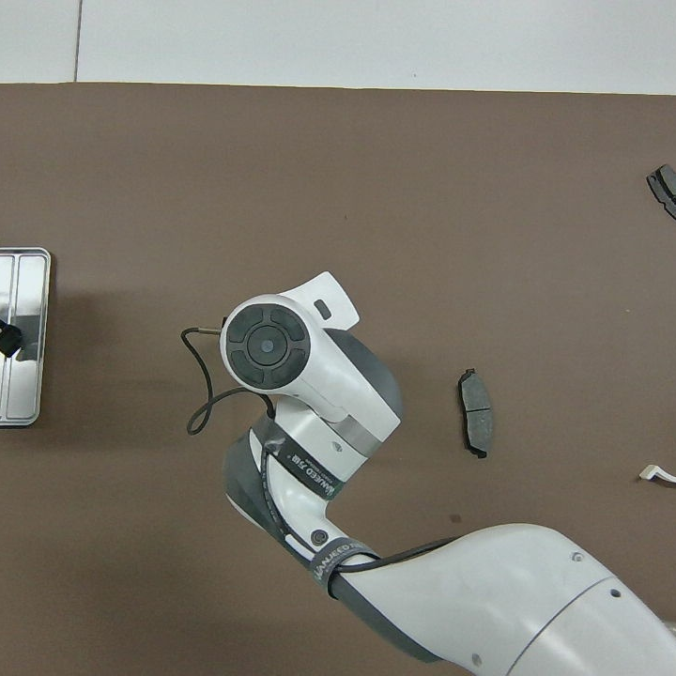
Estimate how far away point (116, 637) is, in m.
0.82
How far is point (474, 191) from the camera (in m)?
0.91
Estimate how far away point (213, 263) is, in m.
0.89
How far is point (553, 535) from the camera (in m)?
0.44
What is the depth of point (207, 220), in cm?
89.9
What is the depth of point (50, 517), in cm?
83.6
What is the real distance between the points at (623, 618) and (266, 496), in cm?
28.6
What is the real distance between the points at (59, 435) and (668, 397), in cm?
82.1
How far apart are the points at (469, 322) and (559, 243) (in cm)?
16.9
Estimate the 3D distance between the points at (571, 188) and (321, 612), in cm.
67.1
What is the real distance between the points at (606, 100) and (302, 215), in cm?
47.0
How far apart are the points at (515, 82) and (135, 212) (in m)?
0.58
